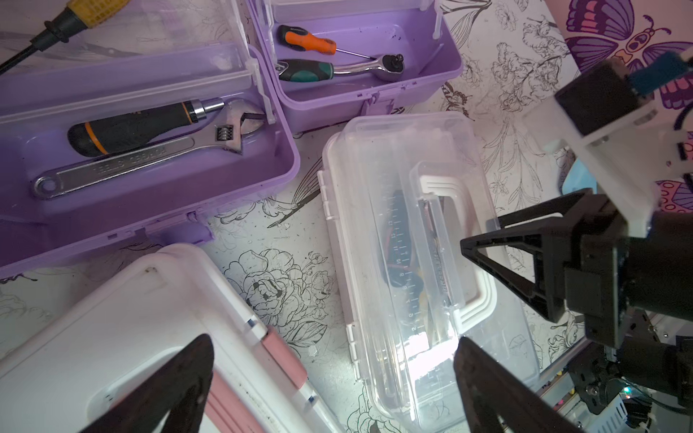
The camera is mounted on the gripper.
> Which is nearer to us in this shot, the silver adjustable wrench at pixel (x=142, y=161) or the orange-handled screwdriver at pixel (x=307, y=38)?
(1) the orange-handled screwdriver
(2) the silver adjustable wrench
(2)
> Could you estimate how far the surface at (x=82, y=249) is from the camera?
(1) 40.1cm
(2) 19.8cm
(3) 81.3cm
(2)
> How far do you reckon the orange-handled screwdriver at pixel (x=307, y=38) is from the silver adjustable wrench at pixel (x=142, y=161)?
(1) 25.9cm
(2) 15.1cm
(1)
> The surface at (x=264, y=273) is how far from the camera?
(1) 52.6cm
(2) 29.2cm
(2)
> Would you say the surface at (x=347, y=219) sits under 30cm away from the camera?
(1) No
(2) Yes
(2)
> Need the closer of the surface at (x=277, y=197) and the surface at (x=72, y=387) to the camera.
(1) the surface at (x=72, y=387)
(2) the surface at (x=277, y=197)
(1)
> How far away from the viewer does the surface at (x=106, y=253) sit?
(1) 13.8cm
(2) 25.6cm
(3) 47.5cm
(2)
